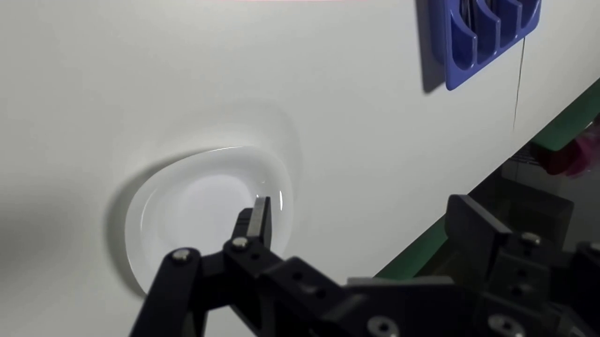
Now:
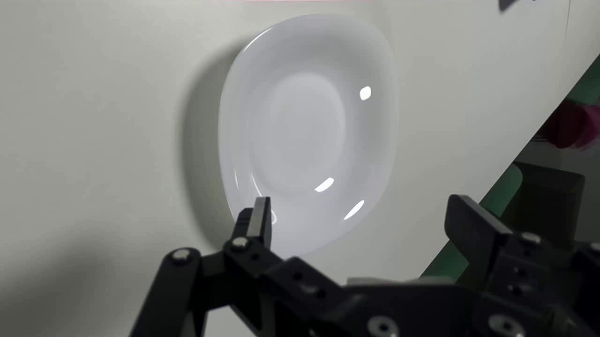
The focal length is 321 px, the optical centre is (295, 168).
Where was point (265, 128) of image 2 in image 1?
[179, 214]
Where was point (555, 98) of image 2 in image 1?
[507, 150]
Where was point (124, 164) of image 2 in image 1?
[68, 248]
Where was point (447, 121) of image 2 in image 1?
[367, 186]
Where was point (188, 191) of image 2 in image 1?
[117, 259]
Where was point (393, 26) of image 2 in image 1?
[301, 127]
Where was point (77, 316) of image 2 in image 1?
out of view
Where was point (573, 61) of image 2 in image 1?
[531, 116]
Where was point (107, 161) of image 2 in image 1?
[56, 247]
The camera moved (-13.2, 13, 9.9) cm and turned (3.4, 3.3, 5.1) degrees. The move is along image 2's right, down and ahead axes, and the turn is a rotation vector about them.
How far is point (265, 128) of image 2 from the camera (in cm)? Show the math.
In image 1: (179, 214)
Lens distortion: small
With the camera's turn undone = (179, 214) rotated by (-3.4, -3.3, -5.1) degrees = (162, 246)
Disparity in y = 246 - 128 = 118 px
Pixels from centre = 246 - 168 = 78 px
Depth = (focal length · move down - pixels from centre · move ahead) / disparity = (321 · 13 - 78 · 9.9) / 118 = (4173 - 772.2) / 118 = 3400.8 / 118 = 28.8 cm
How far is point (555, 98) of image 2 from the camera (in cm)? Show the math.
In image 1: (507, 150)
Lens distortion: small
With the camera's turn undone = (507, 150) rotated by (-3.4, -3.3, -5.1) degrees = (479, 152)
Disparity in x = 479 - 555 = -76 px
Pixels from centre = 479 - 295 = 184 px
Depth = (focal length · move right - pixels from centre · move ahead) / disparity = (321 · (-13.2) - 184 · 9.9) / (-76) = (-4237.2 - 1821.6) / (-76) = -6058.8 / (-76) = 79.7 cm
